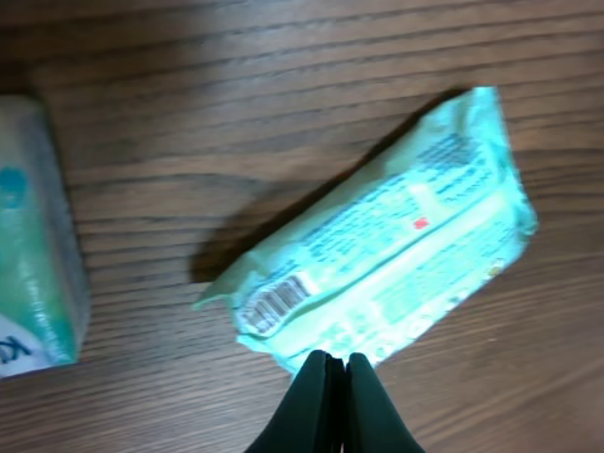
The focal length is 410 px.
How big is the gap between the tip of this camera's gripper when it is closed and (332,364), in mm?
10

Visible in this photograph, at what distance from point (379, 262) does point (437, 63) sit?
0.244ft

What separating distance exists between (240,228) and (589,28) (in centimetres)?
15.8

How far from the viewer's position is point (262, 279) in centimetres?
14.1

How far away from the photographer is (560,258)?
0.675 feet

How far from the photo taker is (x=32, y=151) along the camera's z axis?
10.7cm

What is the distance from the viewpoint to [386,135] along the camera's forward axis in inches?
5.88

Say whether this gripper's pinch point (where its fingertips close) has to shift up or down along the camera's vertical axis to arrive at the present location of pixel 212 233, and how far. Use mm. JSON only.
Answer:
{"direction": "up", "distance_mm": 32}

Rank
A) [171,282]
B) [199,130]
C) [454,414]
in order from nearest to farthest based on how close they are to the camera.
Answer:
[199,130]
[171,282]
[454,414]

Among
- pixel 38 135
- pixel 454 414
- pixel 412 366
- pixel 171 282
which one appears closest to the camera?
pixel 38 135

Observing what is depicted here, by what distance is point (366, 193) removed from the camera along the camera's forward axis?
134 millimetres

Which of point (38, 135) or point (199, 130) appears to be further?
point (199, 130)

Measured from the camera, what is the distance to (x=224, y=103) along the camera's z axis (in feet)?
0.429

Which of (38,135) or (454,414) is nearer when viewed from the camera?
(38,135)

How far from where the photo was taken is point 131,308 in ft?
0.504

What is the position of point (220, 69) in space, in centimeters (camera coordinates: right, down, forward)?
(-2.4, -4.8, 12.6)

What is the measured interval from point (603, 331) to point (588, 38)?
18.9 centimetres

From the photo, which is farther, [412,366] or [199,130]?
[412,366]

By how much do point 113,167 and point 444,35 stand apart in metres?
0.119

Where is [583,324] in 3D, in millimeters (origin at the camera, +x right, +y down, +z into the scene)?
(174, 60, 237)

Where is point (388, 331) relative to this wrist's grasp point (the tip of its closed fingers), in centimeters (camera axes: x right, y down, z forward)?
(2.7, 0.8, 6.6)

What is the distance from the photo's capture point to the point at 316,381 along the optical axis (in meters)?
0.076

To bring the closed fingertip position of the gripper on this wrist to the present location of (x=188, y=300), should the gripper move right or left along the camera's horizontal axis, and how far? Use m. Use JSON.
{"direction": "left", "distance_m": 0.050}

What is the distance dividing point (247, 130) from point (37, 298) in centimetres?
7.7

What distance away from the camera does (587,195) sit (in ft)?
0.627

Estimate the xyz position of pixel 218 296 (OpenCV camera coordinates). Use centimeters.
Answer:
(-2.8, 2.4, 14.3)

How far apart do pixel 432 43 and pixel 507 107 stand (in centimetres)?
4.5
